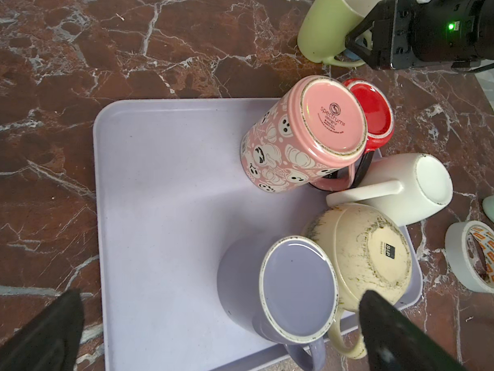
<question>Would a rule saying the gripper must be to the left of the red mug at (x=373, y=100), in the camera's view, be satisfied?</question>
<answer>yes</answer>
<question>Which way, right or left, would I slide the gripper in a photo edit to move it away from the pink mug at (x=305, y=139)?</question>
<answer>left</answer>
